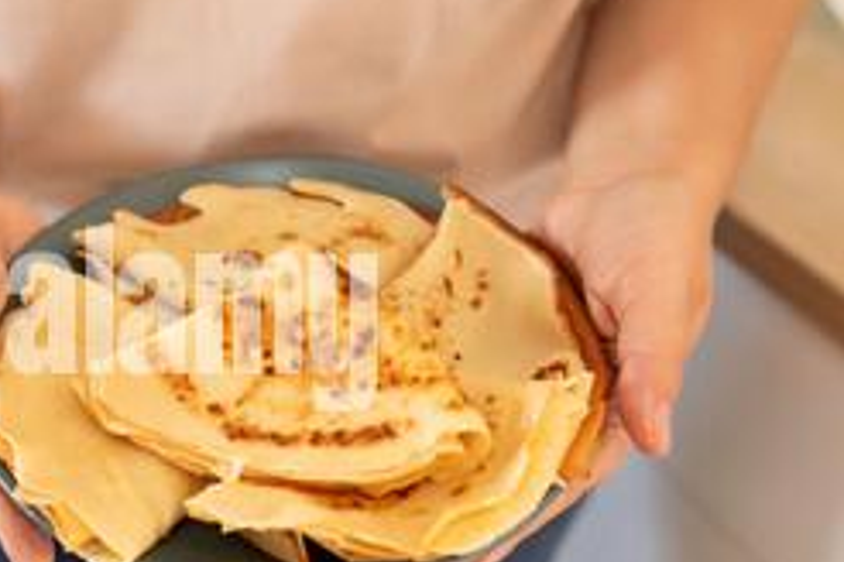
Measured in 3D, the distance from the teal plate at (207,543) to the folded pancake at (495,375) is 5.4 inches.
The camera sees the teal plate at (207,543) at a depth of 33.1 inches.
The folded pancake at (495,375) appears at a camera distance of 34.6 inches.
